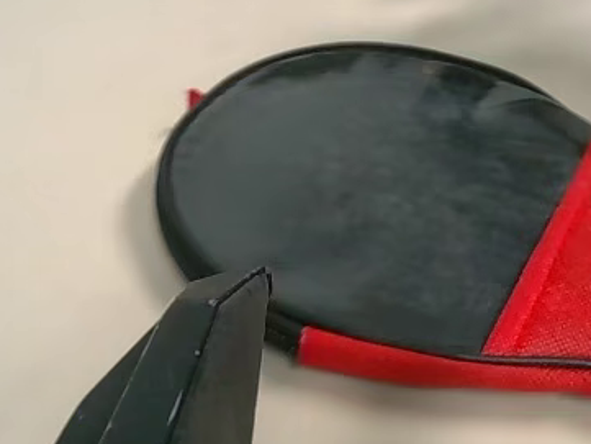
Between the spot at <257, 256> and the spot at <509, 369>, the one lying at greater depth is the spot at <257, 256>.
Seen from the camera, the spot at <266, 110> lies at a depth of twenty-nine centimetres.
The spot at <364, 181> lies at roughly twenty-five centimetres from the camera.
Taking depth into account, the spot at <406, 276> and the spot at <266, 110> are eleven centimetres apart.
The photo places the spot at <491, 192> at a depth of twenty-four centimetres.
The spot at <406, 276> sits twenty-one centimetres from the camera.
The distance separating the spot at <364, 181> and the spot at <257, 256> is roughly six centimetres.
